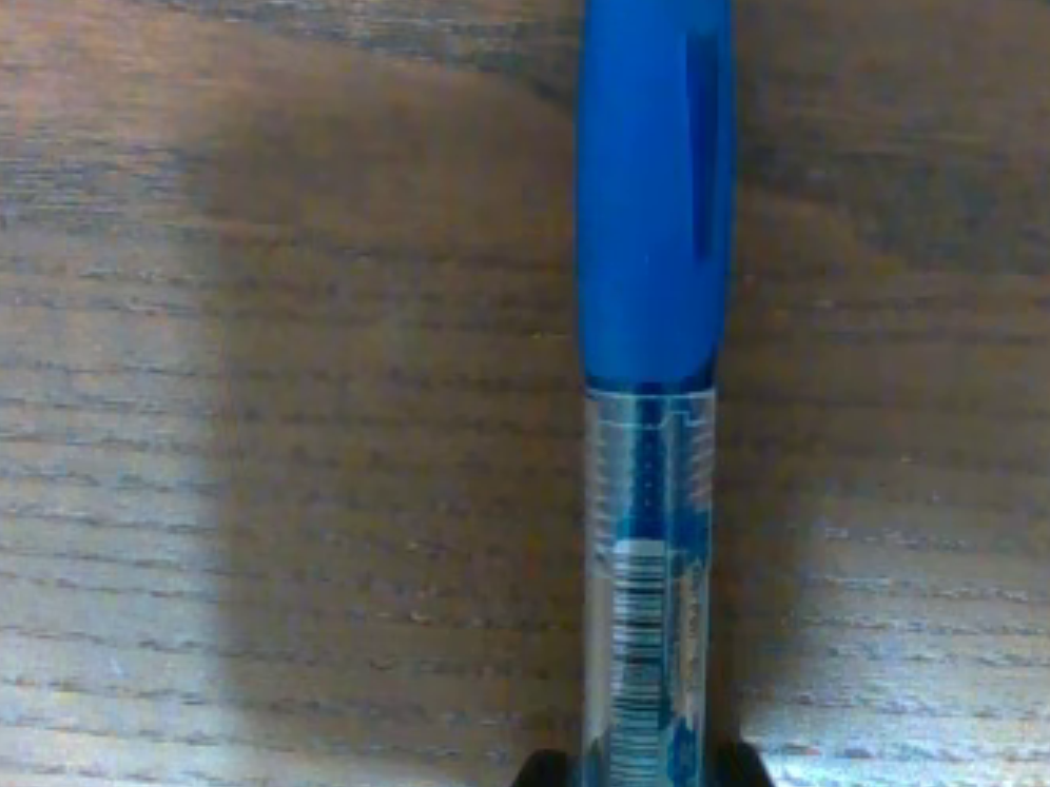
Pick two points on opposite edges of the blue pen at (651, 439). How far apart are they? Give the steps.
Physical size ~ 1.0 cm
Edges: (586, 439), (713, 439)
Size in the image = 713 - 586 = 127 px
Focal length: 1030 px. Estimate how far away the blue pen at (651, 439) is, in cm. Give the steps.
Depth = focal length * physical size / size in the image = 1030 * 1.0 / 127 = 8.1 cm
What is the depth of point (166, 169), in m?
0.085
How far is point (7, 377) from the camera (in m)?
0.089
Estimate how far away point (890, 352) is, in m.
0.091
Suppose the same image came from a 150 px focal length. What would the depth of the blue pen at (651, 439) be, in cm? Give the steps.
Depth = focal length * physical size / size in the image = 150 * 1.0 / 127 = 1.2 cm
